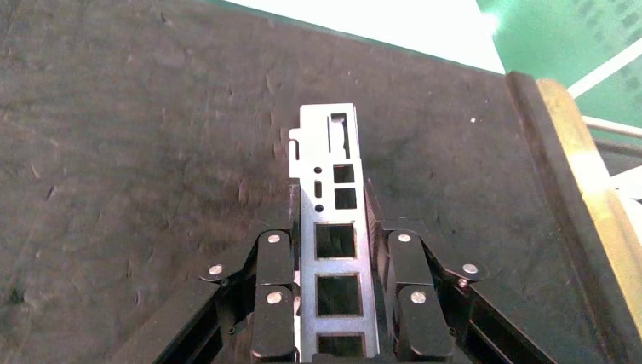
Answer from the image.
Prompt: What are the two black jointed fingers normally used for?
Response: They are used for gripping and holding objects.

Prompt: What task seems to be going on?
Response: Gripping or picking up a metal part

Prompt: Which sits in front relative to the camera, the brass-coloured strip at (599, 211) or the point at (102, 151)?
Response: Should be the point at (102, 151).

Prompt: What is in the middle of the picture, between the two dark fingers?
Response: It is a long, silver-coloured metal piece with rectangular cut-outs.

